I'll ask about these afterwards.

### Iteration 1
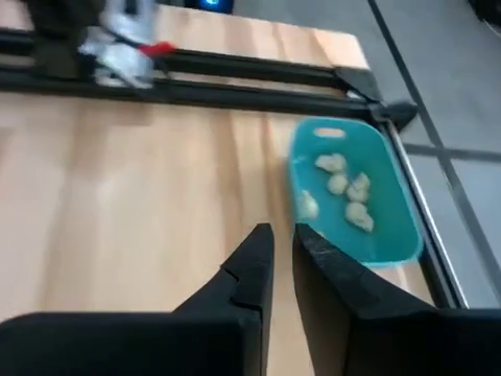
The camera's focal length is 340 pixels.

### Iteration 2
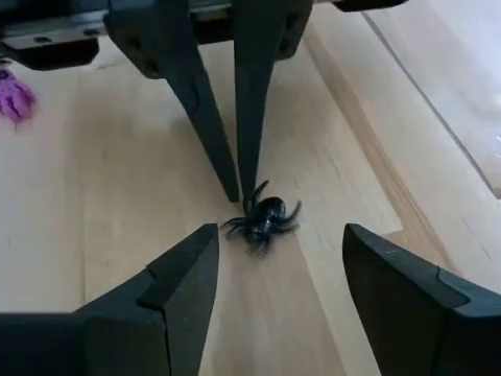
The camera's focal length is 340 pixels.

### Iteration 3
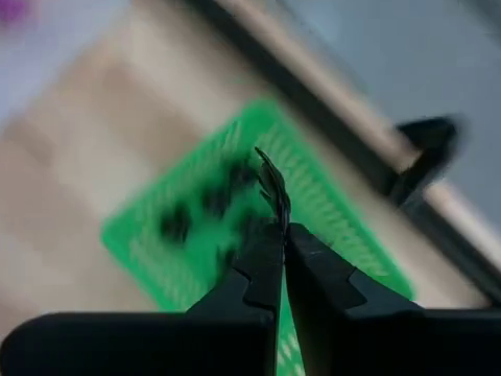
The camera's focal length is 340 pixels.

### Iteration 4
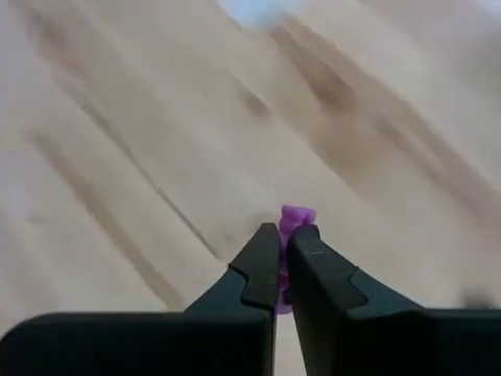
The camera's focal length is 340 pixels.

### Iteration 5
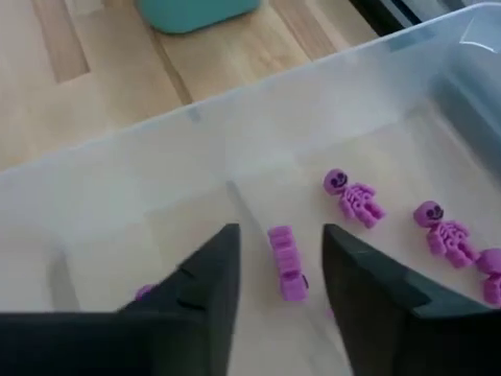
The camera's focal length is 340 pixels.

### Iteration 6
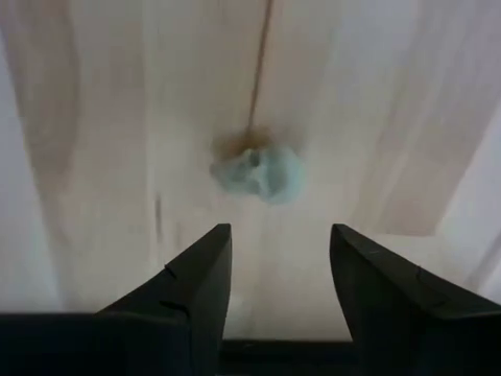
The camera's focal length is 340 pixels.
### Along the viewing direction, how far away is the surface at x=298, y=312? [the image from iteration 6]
approx. 18.1 cm

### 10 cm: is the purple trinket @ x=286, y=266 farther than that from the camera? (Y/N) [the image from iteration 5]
Y

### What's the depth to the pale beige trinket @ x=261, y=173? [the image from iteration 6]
approx. 12.0 cm

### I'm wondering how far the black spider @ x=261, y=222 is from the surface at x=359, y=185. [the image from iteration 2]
approx. 4.8 cm

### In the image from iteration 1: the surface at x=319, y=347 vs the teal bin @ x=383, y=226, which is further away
the teal bin @ x=383, y=226

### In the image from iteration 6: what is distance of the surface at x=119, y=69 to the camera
approx. 11.4 cm

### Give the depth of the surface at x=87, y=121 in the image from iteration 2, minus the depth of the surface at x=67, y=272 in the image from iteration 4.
-4.4 cm

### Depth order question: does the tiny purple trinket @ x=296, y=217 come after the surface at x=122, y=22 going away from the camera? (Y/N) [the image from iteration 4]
N

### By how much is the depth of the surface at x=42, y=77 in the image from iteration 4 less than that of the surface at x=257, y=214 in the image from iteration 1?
10.1 cm

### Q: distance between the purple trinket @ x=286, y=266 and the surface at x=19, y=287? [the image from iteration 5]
approx. 13.2 cm

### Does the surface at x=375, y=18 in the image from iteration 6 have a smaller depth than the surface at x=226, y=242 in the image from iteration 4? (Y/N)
Y

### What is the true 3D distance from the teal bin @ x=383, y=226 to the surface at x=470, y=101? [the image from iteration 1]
approx. 219.4 cm

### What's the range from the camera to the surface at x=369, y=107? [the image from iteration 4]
approx. 20.0 cm

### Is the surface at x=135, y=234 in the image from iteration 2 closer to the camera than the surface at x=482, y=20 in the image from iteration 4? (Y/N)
Y

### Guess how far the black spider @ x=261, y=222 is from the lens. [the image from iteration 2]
approx. 14.0 cm

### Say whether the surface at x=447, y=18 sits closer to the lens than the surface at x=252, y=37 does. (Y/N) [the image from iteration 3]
N

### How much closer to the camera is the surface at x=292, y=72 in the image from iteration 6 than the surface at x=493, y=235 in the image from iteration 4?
6.6 cm

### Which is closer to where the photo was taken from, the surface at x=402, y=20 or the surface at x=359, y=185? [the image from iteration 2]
the surface at x=359, y=185

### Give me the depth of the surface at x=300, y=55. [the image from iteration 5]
approx. 22.2 cm

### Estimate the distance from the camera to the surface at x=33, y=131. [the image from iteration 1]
approx. 32.9 cm

